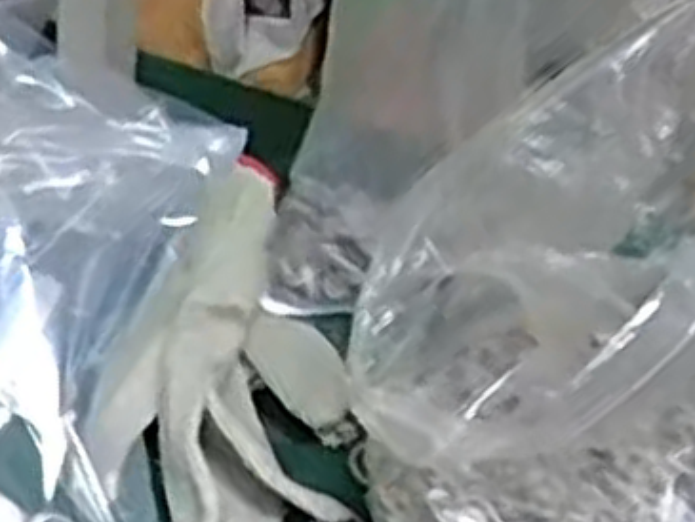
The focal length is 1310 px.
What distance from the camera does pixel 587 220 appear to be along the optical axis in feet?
1.492

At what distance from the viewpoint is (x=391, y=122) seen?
1.915ft

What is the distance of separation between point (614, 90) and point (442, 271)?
0.266 ft

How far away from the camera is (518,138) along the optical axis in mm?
451

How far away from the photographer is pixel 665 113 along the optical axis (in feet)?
1.485

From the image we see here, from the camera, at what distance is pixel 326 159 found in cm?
61.6

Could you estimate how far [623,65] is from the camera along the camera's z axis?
450 millimetres

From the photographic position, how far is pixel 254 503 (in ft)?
1.717

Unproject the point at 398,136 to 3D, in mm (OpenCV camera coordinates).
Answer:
(21, -54, 586)

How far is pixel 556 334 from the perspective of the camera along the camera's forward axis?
1.603ft

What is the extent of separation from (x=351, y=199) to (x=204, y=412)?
0.143 meters

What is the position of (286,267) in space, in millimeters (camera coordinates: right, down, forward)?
(-29, 3, 619)

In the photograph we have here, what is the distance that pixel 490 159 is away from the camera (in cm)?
45.1

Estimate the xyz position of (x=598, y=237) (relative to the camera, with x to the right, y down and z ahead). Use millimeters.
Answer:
(82, -7, 454)

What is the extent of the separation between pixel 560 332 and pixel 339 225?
16.5 centimetres
